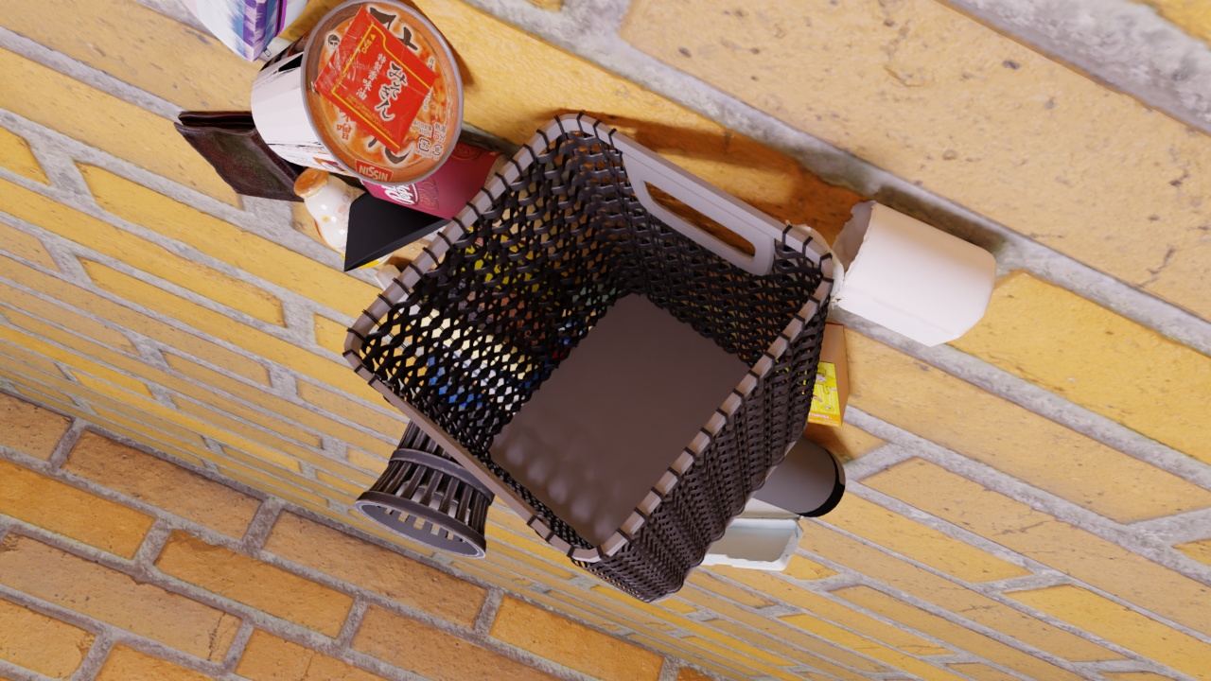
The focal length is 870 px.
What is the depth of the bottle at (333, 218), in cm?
82.3
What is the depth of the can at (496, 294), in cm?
83.0
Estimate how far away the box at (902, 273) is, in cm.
60.5
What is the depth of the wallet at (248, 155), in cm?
82.6
